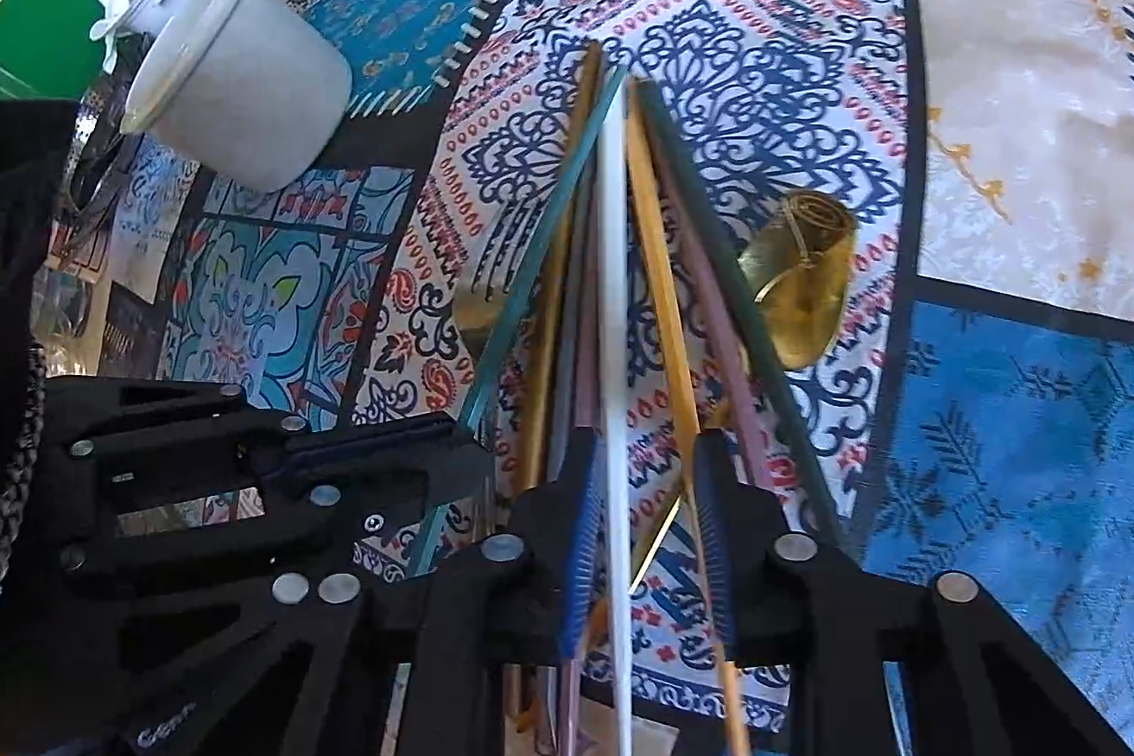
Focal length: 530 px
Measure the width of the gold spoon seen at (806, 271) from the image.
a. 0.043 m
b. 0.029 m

b

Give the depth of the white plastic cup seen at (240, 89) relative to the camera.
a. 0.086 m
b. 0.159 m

b

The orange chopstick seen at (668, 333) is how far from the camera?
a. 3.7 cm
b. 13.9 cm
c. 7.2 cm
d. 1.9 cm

b

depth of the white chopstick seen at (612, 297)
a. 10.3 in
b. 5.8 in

b

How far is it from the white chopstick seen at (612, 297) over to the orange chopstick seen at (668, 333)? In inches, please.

0.7 in

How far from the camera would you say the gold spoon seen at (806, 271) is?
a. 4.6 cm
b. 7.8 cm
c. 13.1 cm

c

